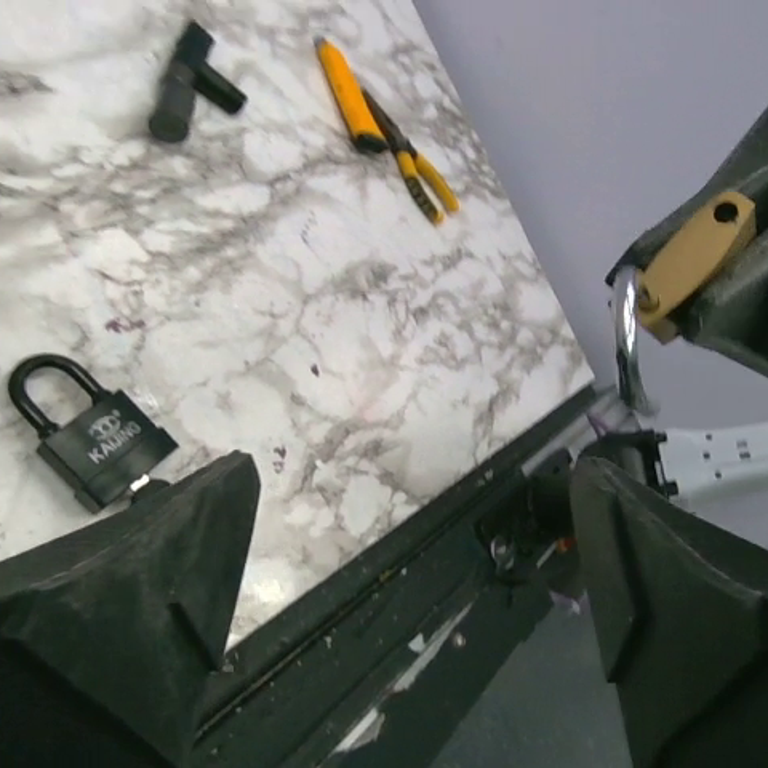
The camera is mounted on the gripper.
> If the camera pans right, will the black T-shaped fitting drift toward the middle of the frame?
No
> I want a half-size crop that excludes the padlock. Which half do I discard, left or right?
Left
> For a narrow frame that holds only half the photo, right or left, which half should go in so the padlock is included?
Left
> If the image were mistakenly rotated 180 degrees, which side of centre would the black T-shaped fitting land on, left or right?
Right
